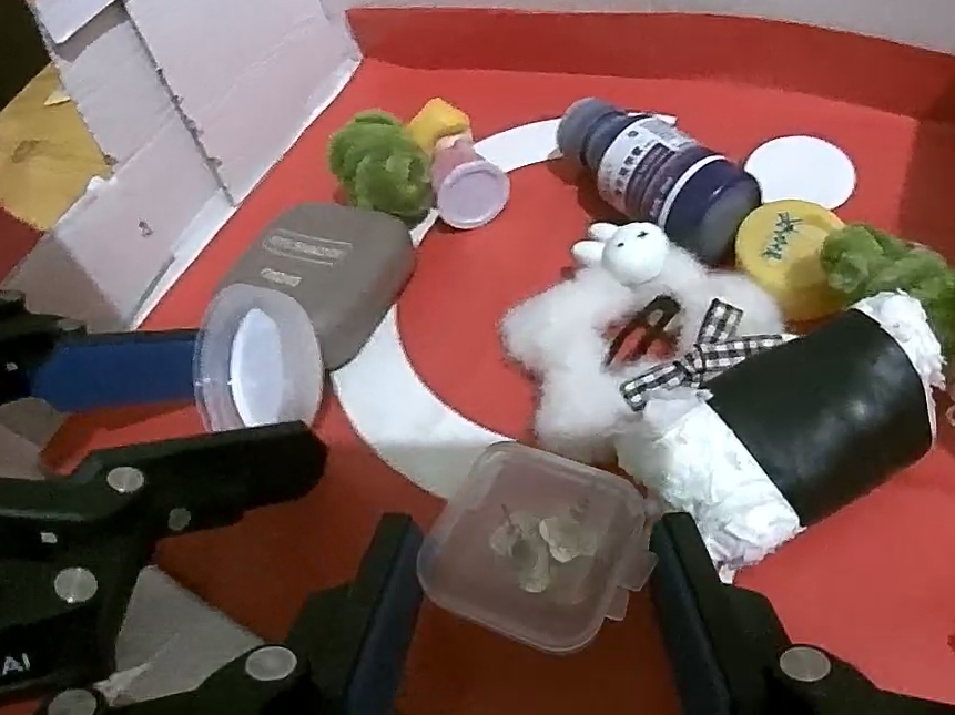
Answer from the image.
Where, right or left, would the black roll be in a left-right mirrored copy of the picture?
Left
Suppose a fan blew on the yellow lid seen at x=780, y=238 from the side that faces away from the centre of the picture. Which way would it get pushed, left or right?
Left
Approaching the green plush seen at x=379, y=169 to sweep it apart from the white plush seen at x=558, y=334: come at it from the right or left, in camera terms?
Right
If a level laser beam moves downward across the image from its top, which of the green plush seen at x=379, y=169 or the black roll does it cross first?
The green plush
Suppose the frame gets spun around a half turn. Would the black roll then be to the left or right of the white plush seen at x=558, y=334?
Left
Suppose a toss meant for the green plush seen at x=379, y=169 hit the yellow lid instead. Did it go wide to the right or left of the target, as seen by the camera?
Right
